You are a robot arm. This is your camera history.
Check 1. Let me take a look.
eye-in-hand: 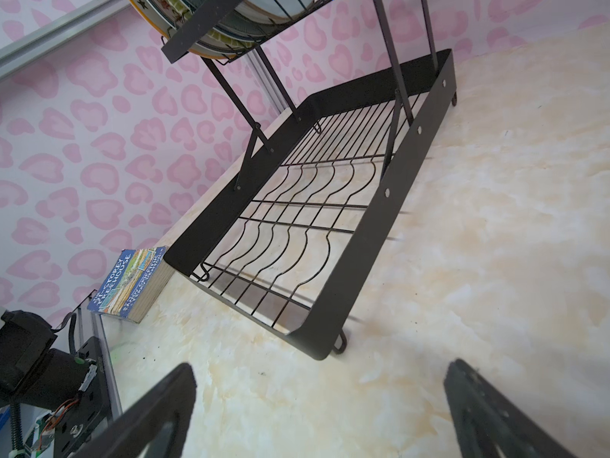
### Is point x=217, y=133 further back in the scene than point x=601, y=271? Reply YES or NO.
YES

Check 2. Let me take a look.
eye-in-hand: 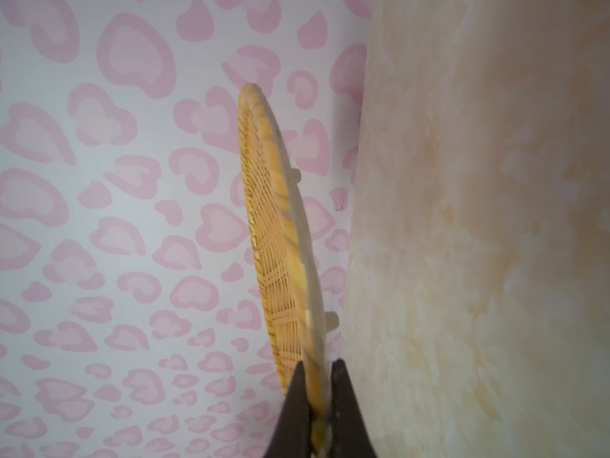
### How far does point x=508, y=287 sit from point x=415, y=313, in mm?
100 millimetres

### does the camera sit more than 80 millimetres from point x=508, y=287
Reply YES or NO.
YES

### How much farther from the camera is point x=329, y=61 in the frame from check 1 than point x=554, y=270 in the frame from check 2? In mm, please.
557 millimetres

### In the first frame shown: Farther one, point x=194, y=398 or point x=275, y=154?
point x=275, y=154

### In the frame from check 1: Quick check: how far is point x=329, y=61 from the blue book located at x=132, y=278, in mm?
655 millimetres

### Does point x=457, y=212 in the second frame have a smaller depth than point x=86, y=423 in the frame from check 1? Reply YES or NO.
YES

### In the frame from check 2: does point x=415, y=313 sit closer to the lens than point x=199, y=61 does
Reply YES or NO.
YES

